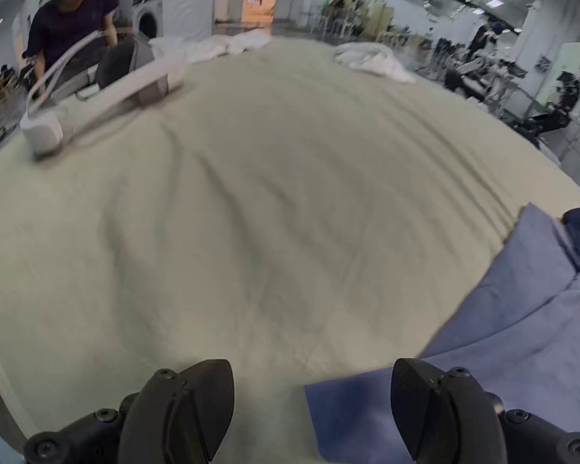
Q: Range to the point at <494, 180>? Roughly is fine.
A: 0.33 m.
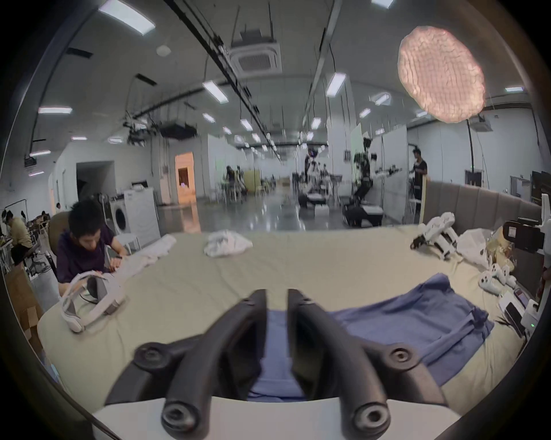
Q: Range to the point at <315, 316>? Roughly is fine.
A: 0.07 m.
